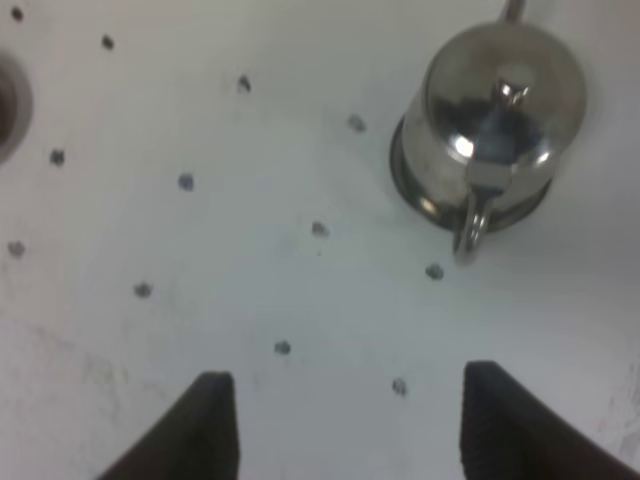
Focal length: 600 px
estimated 3D distance, pixel (295,364) to pixel (140,131) = 17.5 centimeters
pixel (244,376) range from camera = 34.3 centimeters
range pixel (319,122) to pixel (448,375) = 17.0 centimeters
measured distance pixel (295,93) to pixel (519,352) = 20.5 centimeters
measured depth of pixel (295,364) = 34.3 centimeters
pixel (448,375) camera range = 33.6 centimeters
